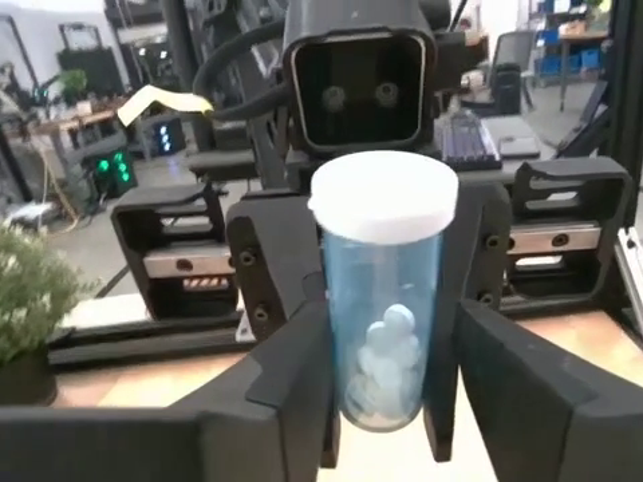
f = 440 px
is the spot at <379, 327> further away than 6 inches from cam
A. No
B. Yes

A

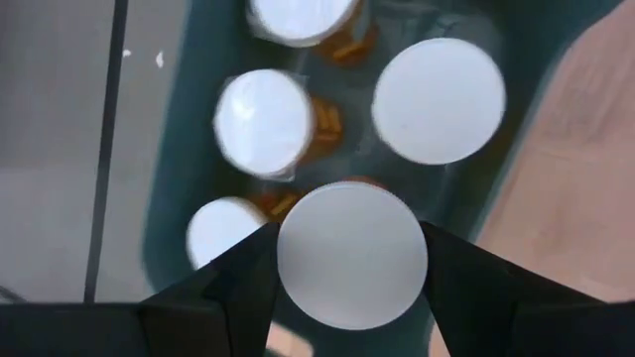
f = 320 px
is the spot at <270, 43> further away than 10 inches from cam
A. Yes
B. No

B

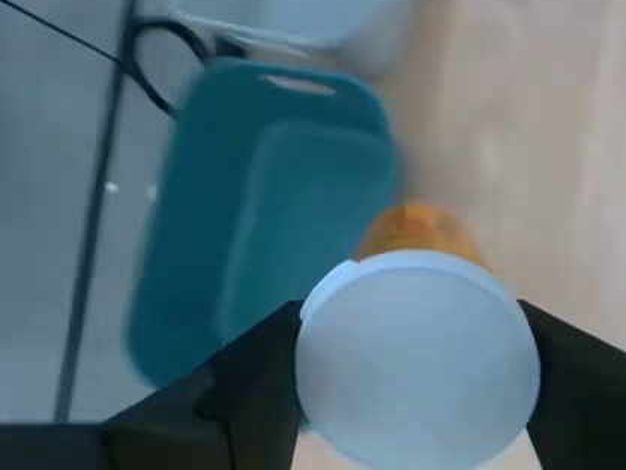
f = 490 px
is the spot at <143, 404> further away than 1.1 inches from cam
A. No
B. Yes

B

